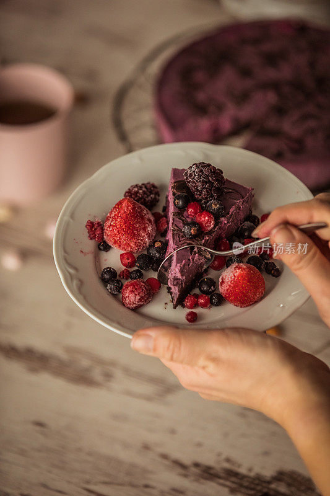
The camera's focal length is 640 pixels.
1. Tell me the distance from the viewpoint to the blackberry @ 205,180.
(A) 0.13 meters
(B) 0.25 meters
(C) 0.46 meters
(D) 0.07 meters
(C) 0.46 meters
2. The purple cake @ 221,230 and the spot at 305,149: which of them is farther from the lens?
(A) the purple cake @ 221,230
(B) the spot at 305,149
(B) the spot at 305,149
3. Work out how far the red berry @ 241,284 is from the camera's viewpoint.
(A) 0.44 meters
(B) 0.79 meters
(A) 0.44 meters
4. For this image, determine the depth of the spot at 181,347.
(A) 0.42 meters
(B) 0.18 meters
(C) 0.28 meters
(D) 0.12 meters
(A) 0.42 meters
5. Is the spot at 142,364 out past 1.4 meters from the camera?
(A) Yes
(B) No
(B) No
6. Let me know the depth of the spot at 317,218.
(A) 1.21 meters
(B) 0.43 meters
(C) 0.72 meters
(B) 0.43 meters
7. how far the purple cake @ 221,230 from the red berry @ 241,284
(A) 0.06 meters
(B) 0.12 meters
(A) 0.06 meters
